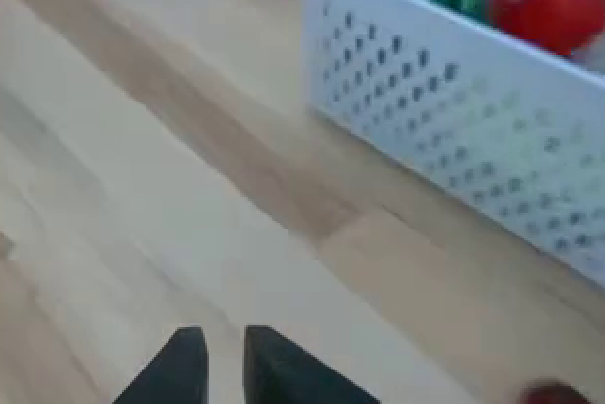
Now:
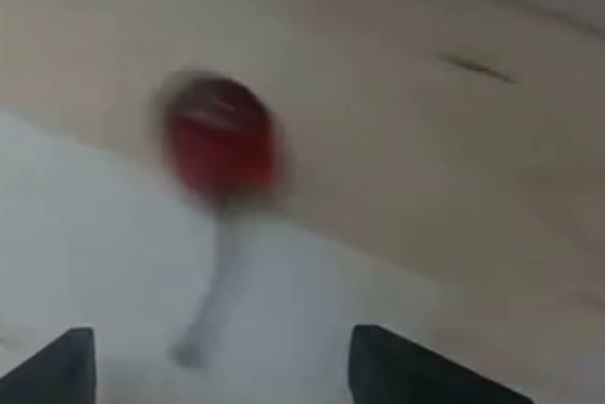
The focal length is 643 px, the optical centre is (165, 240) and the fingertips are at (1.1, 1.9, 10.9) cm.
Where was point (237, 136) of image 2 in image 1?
out of view
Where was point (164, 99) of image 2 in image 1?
[531, 388]
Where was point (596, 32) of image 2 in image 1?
out of view
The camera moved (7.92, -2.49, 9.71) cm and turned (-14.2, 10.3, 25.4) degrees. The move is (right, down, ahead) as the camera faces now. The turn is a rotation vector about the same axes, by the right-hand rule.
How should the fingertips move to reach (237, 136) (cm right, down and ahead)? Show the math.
Match in image 1: out of view, so can't triangulate
Depth by eye: about 11.8 cm
Right of the camera = (x - centre x) * depth / focal length = (237 - 165) * 11.8 / 643 = 1.3 cm
Down from the camera = (y - centre y) * depth / focal length = (136 - 240) * 11.8 / 643 = -1.9 cm
Offset = (right, down, depth) - fingertips = (1.3, -1.9, 11.8) - (1.1, 1.9, 10.9) = (0.2, -3.8, 0.9) cm
Between the fingers? no
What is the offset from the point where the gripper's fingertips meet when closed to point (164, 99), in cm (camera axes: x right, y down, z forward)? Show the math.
Match in image 1: (531, 388)
Lens distortion: small
Without the rotation = (531, 388) rotated by (14.2, -10.3, -25.4) degrees = (386, 93)
Parallax in x = 386 - 164 = 222 px
Pixels from centre = 386 - 165 = 221 px
Depth = (focal length * move right - pixels from centre * move ahead) / parallax = (643 * 7.92 - 221 * 9.71) / 222 = (5092.56 - 2145.91) / 222 = 2946.65 / 222 = 13.3 cm
Right of the camera = (x - centre x) * depth / focal length = (164 - 165) * 13.3 / 643 = 0.0 cm
Down from the camera = (y - centre y) * depth / focal length = (99 - 240) * 13.3 / 643 = -2.9 cm
Offset = (right, down, depth) - fingertips = (0.0, -2.9, 13.3) - (1.1, 1.9, 10.9) = (-1.1, -4.8, 2.4) cm
Between the fingers? no
